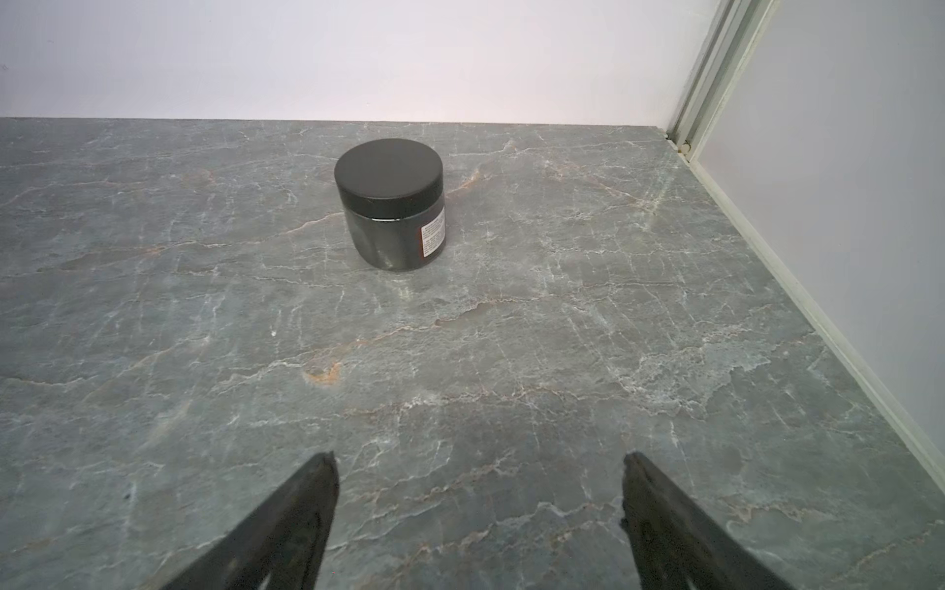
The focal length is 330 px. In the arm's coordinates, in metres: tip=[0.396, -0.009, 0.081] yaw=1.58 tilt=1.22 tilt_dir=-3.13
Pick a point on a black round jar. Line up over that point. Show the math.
Black round jar: at (391, 204)
Going straight down, the gripper lands at: (475, 526)
Error right in the image ≈ -0.052 m
Error up in the image ≈ 0.138 m
Image right, in the arm's axes = (cos(yaw), sin(yaw)) = (cos(1.58), sin(1.58)) = (-0.009, 1.000)
Image up, in the arm's axes = (-sin(yaw), cos(yaw)) = (-1.000, -0.009)
Move = error right × image right + error up × image up = -0.052 × (-0.009, 1.000) + 0.138 × (-1.000, -0.009) = (-0.138, -0.053) m
New position = tip + move = (0.396, -0.009) + (-0.138, -0.053) = (0.258, -0.062) m
Distance to move = √((-0.138)² + (-0.053)²) = 0.148 m
Lined up before the move (within 0.02 m)? 0.148 ≥ 0.02, so no
